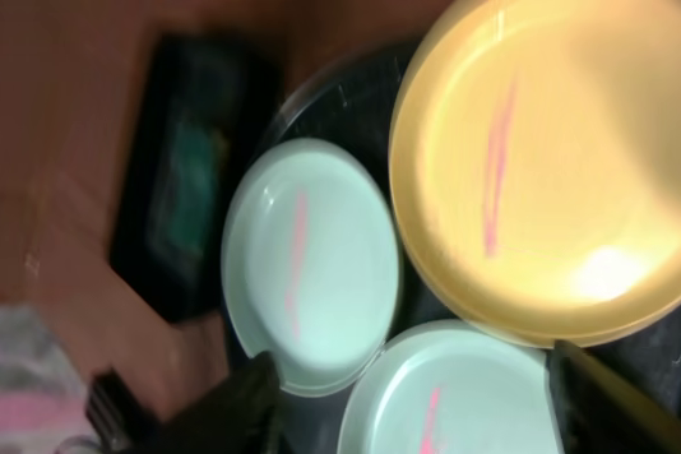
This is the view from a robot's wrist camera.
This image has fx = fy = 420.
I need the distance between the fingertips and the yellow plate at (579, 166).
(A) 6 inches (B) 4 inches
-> (A)
